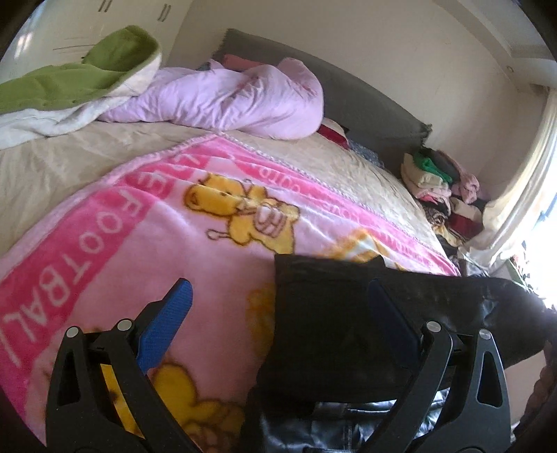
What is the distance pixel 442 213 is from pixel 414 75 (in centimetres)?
135.5

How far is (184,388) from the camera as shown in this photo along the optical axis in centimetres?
12.9

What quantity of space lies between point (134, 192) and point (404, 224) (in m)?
0.892

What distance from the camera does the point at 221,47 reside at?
4.812 ft

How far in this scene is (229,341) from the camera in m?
0.184

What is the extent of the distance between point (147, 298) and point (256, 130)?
0.715m

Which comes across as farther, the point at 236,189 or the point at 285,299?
the point at 236,189

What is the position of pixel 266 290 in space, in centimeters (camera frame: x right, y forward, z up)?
(-1.4, 25.5, -8.4)

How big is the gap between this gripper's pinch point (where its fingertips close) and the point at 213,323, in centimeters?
11.1

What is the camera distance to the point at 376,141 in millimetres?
1635

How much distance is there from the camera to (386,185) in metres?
1.145

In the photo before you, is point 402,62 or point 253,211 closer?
point 253,211

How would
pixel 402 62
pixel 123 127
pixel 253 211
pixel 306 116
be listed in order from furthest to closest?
1. pixel 402 62
2. pixel 306 116
3. pixel 123 127
4. pixel 253 211

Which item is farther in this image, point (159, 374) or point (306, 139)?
point (306, 139)

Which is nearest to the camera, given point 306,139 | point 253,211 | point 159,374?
point 159,374

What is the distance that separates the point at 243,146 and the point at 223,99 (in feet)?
0.689

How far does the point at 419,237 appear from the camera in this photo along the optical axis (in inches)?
28.86

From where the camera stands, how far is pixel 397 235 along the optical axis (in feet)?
1.972

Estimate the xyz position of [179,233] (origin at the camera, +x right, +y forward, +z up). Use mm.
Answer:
(-126, 254, -15)

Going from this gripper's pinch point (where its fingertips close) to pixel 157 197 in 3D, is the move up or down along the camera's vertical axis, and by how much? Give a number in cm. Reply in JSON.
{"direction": "up", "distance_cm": 7.2}

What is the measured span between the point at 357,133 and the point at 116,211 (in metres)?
1.831

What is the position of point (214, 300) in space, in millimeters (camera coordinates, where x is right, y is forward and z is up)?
(-68, 211, -84)

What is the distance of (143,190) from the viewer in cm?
28.0

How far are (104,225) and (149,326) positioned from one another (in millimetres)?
218

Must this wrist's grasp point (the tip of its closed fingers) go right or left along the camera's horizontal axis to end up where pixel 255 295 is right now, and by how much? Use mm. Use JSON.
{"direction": "left", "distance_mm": 27}

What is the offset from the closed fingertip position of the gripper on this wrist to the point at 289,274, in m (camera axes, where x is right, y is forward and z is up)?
(0.015, 0.135, -0.032)

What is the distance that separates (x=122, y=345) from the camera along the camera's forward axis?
0.168 feet
